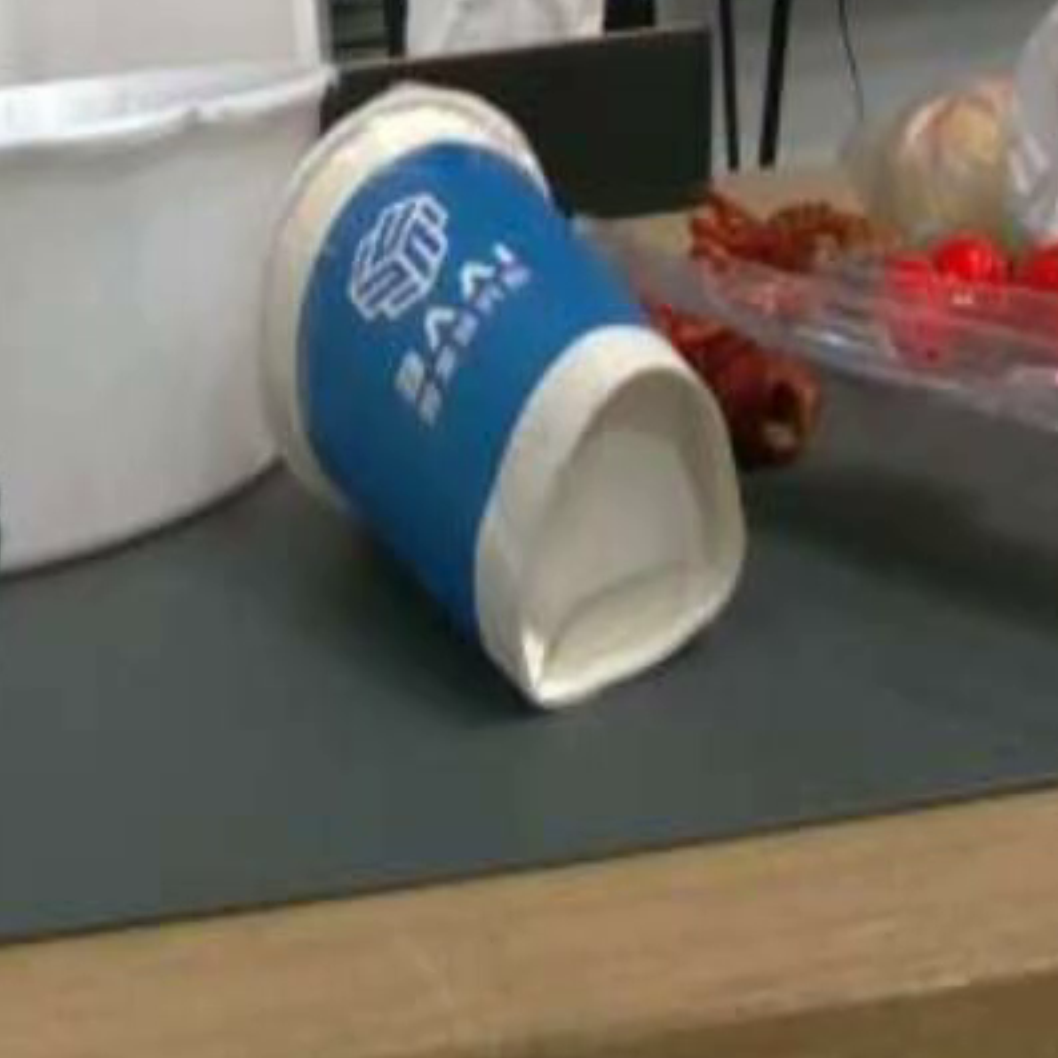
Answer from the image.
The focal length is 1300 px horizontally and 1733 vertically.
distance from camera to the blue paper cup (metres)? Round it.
0.26

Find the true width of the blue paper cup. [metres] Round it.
0.08

